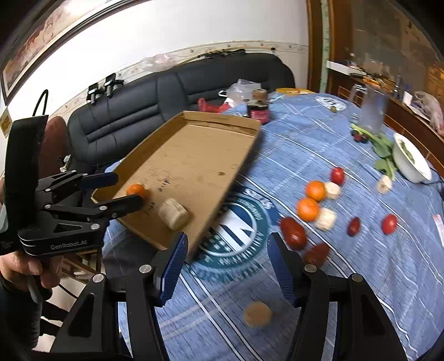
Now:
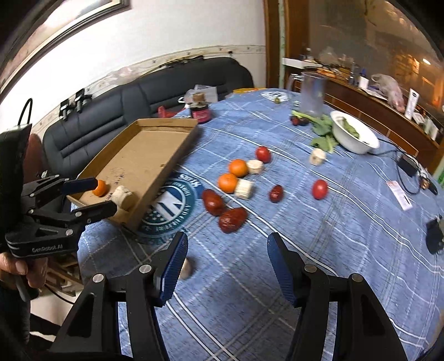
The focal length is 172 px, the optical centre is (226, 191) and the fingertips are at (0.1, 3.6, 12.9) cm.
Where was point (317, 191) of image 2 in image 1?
[388, 226]
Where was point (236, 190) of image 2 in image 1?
[319, 220]
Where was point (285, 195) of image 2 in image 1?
[360, 228]
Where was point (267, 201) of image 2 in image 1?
[345, 234]
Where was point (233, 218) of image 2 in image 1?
[316, 256]
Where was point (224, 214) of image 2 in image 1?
[307, 251]
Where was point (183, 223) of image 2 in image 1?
[256, 257]
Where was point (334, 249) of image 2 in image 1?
[395, 288]
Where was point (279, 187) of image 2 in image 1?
[357, 220]
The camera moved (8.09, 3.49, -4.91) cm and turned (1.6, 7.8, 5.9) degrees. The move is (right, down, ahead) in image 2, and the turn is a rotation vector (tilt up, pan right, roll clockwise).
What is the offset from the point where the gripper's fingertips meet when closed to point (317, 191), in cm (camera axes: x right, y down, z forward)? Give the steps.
Match in image 1: (388, 226)
Lens distortion: too large to triangulate
Depth by eye ≈ 24.7 cm
Right of the camera ≈ 14.6 cm
Down from the camera ≈ -0.1 cm
From the fingertips = (right, down, depth) - fingertips = (14.6, -0.1, 24.7) - (0.1, 3.6, 12.9) = (14.5, -3.7, 11.8) cm
Would the fingertips close on that exact spot? no
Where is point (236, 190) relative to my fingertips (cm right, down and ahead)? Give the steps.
Match in image 1: (319, 220)
Lens distortion: too large to triangulate
Depth by eye ≈ 25.7 cm
Right of the camera = (x - centre x) × depth / focal length = (236 - 226) × 25.7 / 172 = 1.5 cm
Down from the camera = (y - centre y) × depth / focal length = (190 - 191) × 25.7 / 172 = -0.1 cm
From the fingertips = (right, down, depth) - fingertips = (1.5, -0.1, 25.7) - (0.1, 3.6, 12.9) = (1.4, -3.7, 12.8) cm
Would the fingertips close on that exact spot? no
